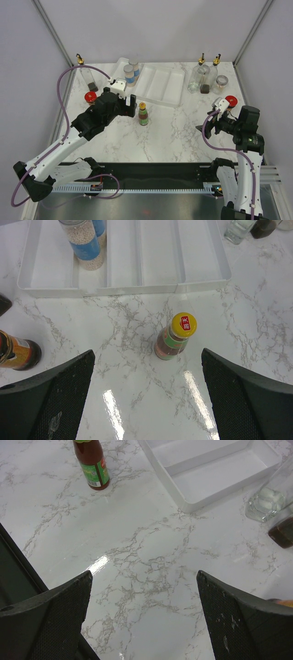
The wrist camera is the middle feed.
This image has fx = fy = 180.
* **L/R of the dark jar located at (18, 354) w.r.t. gripper:** Left.
* **L/R of the spice jar located at (86, 248) w.r.t. gripper:** Left.
* **L/R of the sauce bottle located at (169, 347) w.r.t. gripper:** Right.
* **forward end effector travel left to the sauce bottle located at (169, 347):** 8 cm.
